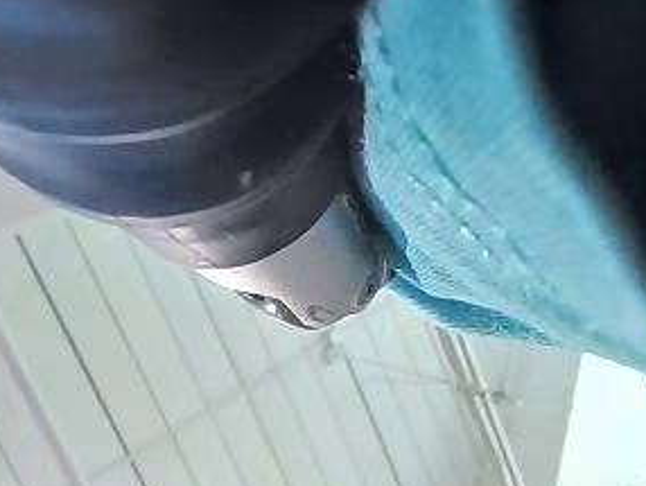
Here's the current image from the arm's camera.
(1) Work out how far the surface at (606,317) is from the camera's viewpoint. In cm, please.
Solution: Depth: 5.8 centimetres.
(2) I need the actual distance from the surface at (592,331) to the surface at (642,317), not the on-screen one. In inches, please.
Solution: My estimate is 0.6 inches.
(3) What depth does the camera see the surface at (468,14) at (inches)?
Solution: Looks like 1.9 inches.
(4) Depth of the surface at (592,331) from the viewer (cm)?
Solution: 6.6 centimetres, roughly.
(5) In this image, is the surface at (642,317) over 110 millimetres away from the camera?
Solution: No.
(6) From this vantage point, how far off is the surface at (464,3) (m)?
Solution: About 0.049 metres from the camera.
